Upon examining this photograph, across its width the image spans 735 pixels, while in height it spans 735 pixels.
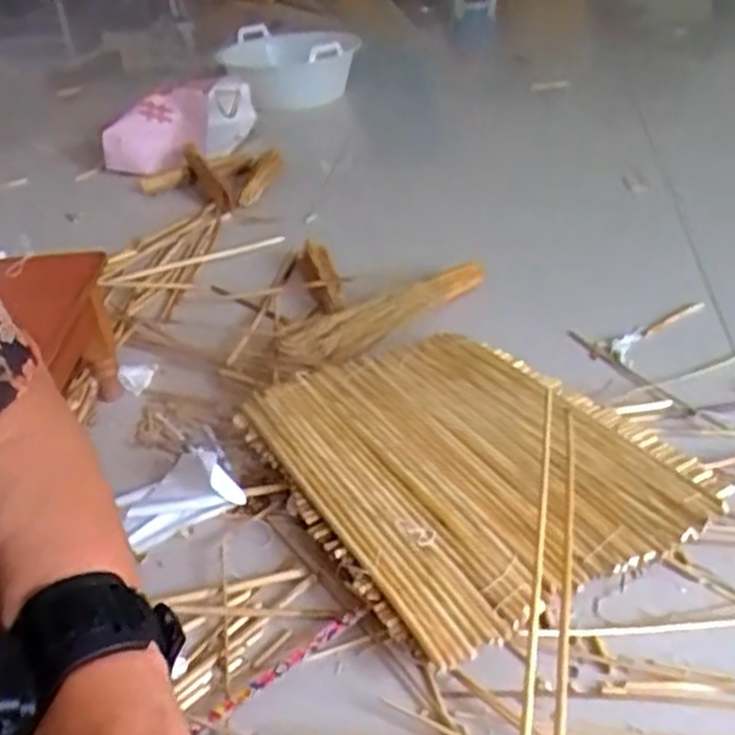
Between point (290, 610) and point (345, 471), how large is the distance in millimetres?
184

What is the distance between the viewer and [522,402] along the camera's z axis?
1.047 m

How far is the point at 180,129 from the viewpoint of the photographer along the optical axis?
6.004 feet

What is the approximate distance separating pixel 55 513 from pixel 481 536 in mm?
622

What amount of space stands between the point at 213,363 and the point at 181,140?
0.799 metres

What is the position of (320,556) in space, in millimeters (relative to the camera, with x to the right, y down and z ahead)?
(-53, 214, 897)

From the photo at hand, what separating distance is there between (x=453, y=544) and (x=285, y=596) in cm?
19.0

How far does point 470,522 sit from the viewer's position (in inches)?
34.63

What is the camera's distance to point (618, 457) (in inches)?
37.44

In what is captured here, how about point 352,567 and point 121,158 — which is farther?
point 121,158

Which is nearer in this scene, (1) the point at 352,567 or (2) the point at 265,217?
(1) the point at 352,567

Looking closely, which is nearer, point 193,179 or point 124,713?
point 124,713

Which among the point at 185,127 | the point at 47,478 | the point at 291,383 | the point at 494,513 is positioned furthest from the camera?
the point at 185,127

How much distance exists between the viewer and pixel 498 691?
29.49 inches

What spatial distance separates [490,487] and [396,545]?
14.8cm

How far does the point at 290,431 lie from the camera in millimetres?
1018

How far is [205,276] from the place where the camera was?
1.445m

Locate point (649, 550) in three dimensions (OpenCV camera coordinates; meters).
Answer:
(0.294, 0.191, 0.833)

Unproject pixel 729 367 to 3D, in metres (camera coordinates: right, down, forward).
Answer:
(0.500, 0.000, 1.109)

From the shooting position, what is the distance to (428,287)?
1.265m

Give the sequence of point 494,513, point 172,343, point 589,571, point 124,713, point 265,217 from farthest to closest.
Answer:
point 265,217
point 172,343
point 494,513
point 589,571
point 124,713

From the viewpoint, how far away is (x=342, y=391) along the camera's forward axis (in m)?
1.081

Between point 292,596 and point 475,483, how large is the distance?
0.250m
